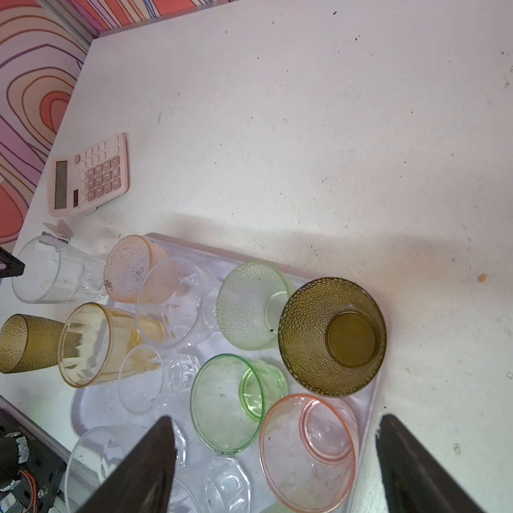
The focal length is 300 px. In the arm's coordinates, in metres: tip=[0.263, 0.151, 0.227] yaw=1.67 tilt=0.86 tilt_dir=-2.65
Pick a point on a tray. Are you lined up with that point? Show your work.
Tray: at (96, 408)
Where the gripper would land if lowered straight down: (339, 397)
Error right in the picture ≈ -0.358 m
Error up in the picture ≈ -0.034 m
Picture right, in the arm's axes = (cos(yaw), sin(yaw)) = (cos(1.67), sin(1.67)) = (-0.099, 0.995)
Picture up, in the arm's axes = (-sin(yaw), cos(yaw)) = (-0.995, -0.099)
Move = error right × picture right + error up × picture up = -0.358 × (-0.099, 0.995) + (-0.034) × (-0.995, -0.099) = (0.069, -0.353) m
New position = tip + move = (0.263, 0.151) + (0.069, -0.353) = (0.332, -0.202) m
Length of the move = √(0.069² + (-0.353)²) = 0.360 m
Lined up (within 0.02 m)? 0.360 ≥ 0.02, so no
